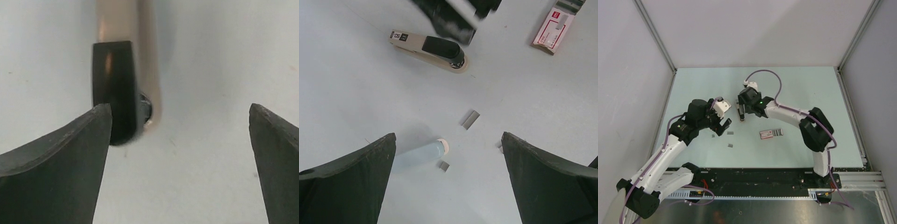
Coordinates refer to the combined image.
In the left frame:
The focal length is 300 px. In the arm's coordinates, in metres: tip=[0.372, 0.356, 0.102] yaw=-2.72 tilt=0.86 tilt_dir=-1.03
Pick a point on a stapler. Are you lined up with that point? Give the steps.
Stapler: pixel (121, 36)
Going straight down, the gripper lands at: (194, 96)
Offset right in the picture ≈ -0.037 m
Offset up in the picture ≈ 0.041 m
Picture right, in the arm's axes = (cos(yaw), sin(yaw)) = (cos(-2.72), sin(-2.72)) = (-0.912, -0.409)
Picture up, in the arm's axes = (-sin(yaw), cos(yaw)) = (0.409, -0.912)
Move = offset right × picture right + offset up × picture up = -0.037 × (-0.912, -0.409) + 0.041 × (0.409, -0.912) = (0.051, -0.022) m
Target = tip + move = (0.372, 0.356) + (0.051, -0.022) = (0.423, 0.334) m
Distance to move = √(0.051² + (-0.022)²) = 0.056 m
Lined up (within 0.02 m)? 0.056 ≥ 0.02, so no
